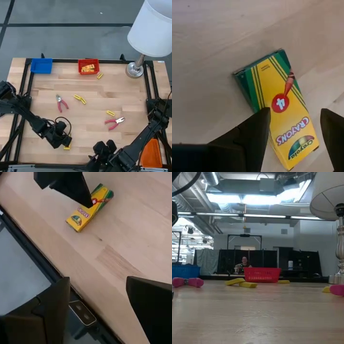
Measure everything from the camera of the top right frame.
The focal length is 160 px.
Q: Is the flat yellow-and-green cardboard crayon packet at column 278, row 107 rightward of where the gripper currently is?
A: no
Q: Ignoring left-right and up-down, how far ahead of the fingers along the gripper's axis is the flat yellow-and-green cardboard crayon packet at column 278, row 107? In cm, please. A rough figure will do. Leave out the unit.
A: 1
